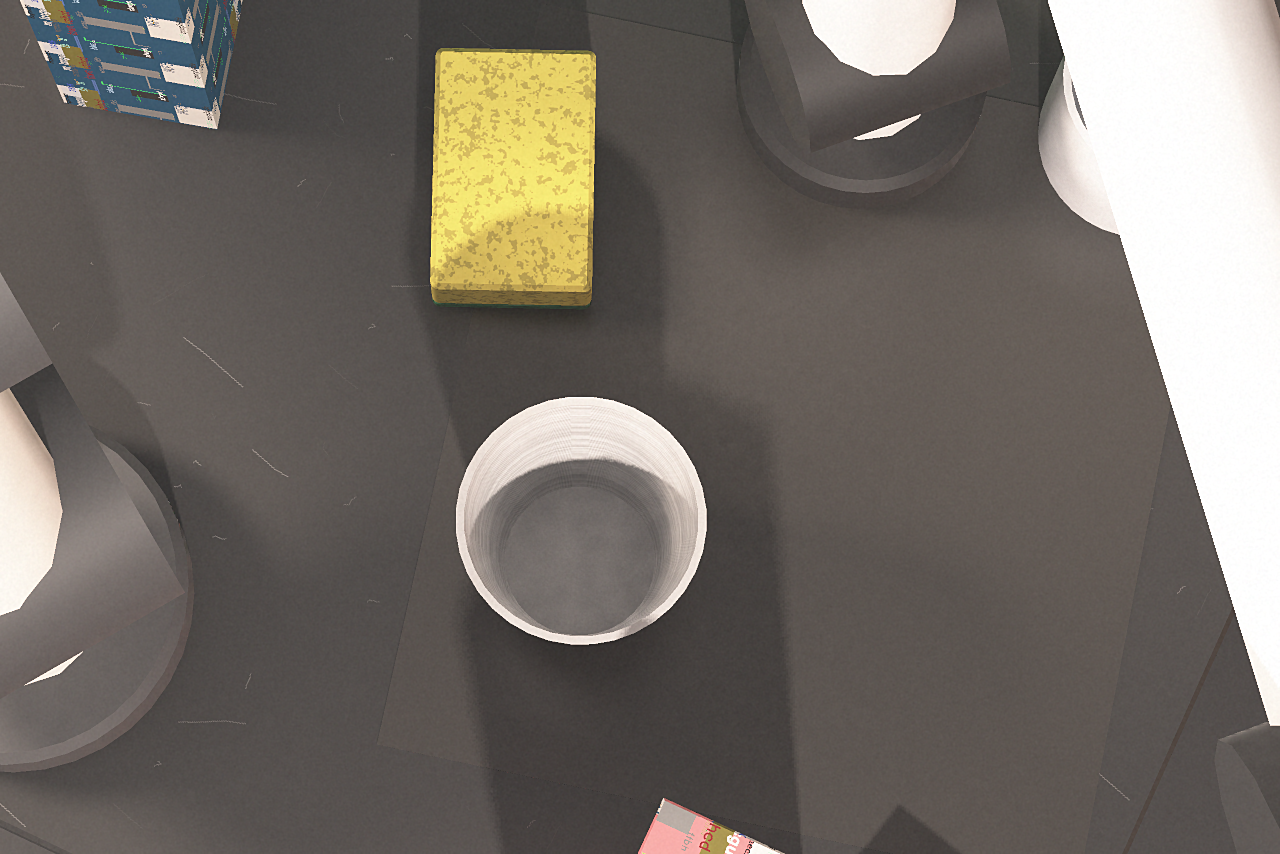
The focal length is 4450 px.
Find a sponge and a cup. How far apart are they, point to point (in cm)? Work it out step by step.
Sponge: pixel (513, 178), depth ~ 169.6 cm
Cup: pixel (581, 520), depth ~ 170.5 cm
Difference in the image plane ~ 13.3 cm
Depth difference = 170.5 - 169.6 = 0.9 cm
Total distance = sqrt(difference in the image plane**2 + depth difference**2) = sqrt(13.3**2 + 0.9**2) = 13.3 cm
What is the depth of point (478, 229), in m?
1.693
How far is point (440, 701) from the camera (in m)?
1.696
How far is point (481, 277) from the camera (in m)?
1.689
